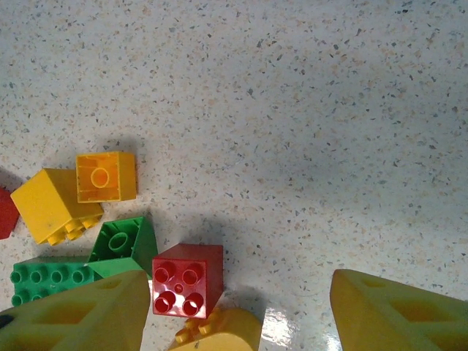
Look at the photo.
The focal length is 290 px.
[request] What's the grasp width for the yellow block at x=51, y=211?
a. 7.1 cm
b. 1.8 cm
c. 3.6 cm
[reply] c
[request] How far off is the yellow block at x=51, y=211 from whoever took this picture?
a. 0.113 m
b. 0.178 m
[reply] b
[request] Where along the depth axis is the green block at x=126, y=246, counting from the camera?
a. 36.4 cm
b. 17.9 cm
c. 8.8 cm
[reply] b
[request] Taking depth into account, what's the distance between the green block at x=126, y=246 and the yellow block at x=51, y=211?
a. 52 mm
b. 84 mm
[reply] a
